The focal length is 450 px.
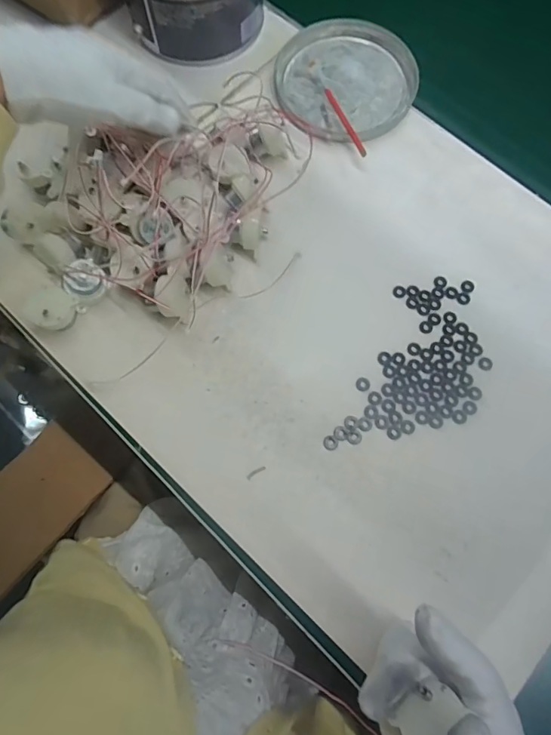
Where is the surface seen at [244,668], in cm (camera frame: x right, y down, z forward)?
(-2.2, 21.0, 31.6)

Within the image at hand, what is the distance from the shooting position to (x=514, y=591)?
1.006ft

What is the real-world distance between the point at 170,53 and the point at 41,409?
1.632ft

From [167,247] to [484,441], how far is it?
0.920 feet

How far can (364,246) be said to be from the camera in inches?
15.05

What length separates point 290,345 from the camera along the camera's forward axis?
35.9 cm

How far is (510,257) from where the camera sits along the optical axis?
0.380 metres

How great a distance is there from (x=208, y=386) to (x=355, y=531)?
0.488ft

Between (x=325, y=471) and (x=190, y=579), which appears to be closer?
(x=325, y=471)

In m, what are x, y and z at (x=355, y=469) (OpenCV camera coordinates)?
(0.058, 0.074, 0.330)

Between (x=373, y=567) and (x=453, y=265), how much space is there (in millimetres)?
245

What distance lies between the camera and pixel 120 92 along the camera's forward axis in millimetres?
303

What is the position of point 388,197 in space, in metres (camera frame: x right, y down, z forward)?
(0.098, -0.148, 0.395)

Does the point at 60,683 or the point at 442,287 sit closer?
the point at 60,683

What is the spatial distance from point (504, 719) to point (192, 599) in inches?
9.35

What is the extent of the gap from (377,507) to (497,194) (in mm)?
287

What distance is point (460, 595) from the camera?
0.305m

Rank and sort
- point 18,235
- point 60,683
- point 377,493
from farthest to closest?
1. point 18,235
2. point 377,493
3. point 60,683

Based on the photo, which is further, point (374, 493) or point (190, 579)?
point (190, 579)

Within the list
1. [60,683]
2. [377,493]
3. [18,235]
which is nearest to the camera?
[60,683]

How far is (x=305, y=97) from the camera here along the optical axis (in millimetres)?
425

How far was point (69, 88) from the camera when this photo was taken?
0.282m

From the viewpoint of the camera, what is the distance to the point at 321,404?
1.131 feet
